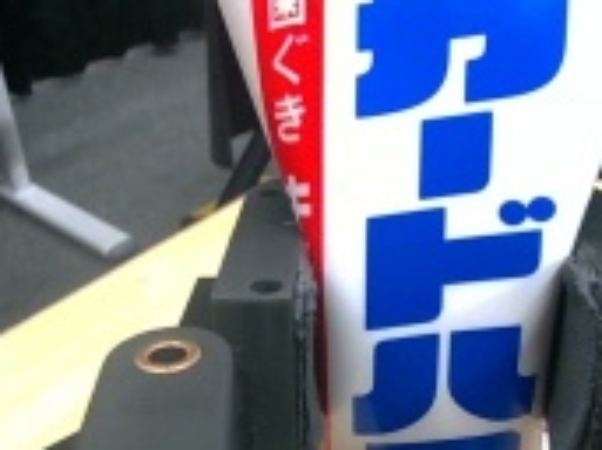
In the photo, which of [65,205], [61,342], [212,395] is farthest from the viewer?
[65,205]

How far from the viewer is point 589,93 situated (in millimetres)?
79

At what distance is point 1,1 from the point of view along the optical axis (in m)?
2.176

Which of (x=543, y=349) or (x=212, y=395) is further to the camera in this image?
(x=543, y=349)

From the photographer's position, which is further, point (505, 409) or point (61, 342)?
point (61, 342)

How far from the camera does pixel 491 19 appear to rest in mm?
76

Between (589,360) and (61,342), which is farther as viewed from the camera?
(61,342)

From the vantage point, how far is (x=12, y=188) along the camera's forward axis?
5.762ft

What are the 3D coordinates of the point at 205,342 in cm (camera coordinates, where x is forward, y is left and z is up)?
(7.7, 0.9, -1.2)

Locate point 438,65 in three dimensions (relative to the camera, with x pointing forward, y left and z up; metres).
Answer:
(0.079, -0.014, 0.017)

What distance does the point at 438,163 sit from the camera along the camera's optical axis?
8.3cm

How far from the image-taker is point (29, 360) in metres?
0.362

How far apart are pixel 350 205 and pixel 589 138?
27 mm

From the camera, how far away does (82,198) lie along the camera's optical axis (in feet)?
6.048

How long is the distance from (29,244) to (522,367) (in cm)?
165.1

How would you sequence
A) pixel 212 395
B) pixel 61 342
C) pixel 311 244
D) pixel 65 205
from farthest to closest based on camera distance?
1. pixel 65 205
2. pixel 61 342
3. pixel 311 244
4. pixel 212 395

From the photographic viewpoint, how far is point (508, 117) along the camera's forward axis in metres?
0.080

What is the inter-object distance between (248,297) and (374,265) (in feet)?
0.054

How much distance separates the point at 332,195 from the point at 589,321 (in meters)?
0.031

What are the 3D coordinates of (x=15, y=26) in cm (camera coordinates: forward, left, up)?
(224.2, 79.6, 55.9)

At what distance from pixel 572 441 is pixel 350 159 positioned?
4.2cm

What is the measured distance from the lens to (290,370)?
8.1 centimetres

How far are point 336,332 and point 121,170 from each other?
1922 mm
